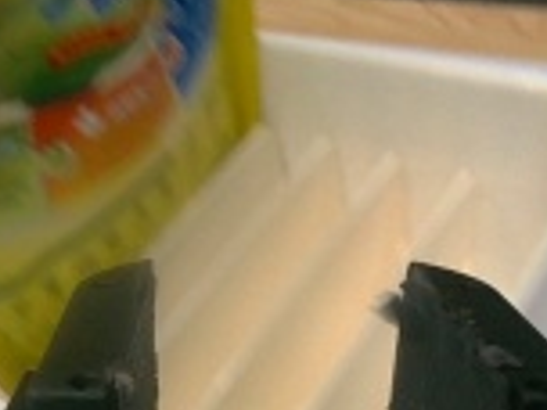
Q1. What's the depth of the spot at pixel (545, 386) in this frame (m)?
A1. 0.075

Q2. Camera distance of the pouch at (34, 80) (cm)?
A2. 19.7

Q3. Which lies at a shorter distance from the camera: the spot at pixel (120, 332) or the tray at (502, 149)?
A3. spot at pixel (120, 332)

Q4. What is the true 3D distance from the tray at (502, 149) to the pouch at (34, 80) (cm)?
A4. 14.0

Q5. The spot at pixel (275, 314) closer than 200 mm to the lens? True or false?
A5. false

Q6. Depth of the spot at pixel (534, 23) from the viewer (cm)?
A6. 45.9

